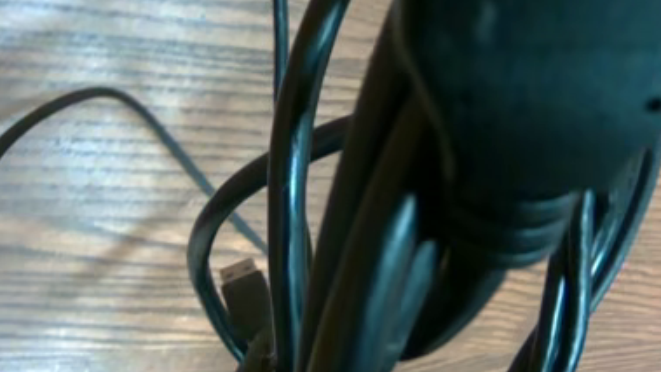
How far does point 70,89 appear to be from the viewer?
236 millimetres

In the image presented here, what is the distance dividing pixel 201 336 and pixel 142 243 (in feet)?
0.186

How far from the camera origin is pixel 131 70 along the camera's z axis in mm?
249

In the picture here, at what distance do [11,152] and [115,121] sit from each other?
0.044 metres

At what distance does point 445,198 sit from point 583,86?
1.6 cm

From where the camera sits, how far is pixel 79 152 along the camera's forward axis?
0.241 m

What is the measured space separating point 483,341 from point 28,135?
0.312 metres

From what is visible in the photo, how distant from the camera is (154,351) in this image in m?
0.269

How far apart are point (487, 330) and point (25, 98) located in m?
0.319

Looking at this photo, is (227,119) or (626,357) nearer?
(227,119)

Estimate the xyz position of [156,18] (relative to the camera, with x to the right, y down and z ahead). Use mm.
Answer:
(-79, -76, 252)

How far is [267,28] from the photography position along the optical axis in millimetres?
283

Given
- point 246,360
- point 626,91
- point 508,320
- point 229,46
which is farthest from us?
point 508,320

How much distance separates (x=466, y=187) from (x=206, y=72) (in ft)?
0.768

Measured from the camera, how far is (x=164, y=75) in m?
0.257

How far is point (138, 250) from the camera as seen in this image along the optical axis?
259 millimetres

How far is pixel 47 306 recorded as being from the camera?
0.789ft

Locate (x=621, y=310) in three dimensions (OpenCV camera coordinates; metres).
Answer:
(0.248, 0.105, 0.490)

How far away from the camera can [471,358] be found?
39.1 cm

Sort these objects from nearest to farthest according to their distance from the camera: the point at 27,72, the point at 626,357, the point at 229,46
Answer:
1. the point at 27,72
2. the point at 229,46
3. the point at 626,357

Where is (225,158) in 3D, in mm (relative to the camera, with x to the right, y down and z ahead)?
(-52, -14, 278)

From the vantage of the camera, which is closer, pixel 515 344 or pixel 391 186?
pixel 391 186

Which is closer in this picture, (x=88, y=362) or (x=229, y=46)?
(x=88, y=362)
